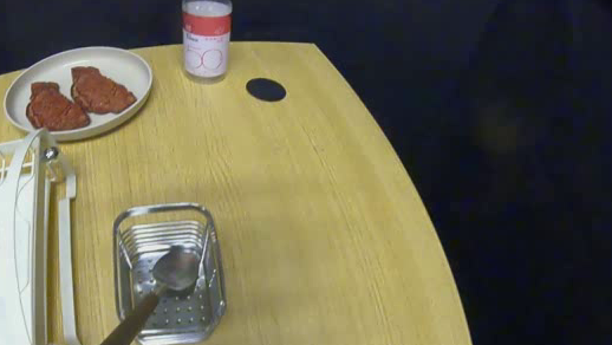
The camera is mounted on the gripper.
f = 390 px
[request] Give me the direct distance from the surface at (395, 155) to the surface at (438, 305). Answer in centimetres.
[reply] 22.2 centimetres
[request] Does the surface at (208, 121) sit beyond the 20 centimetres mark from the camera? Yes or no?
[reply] yes
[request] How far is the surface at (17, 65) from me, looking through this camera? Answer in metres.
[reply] 0.521 metres
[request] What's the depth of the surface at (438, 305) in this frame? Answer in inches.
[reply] 15.0 inches
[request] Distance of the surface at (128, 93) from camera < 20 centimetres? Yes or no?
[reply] no
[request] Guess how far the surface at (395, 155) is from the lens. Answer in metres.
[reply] 0.514 metres
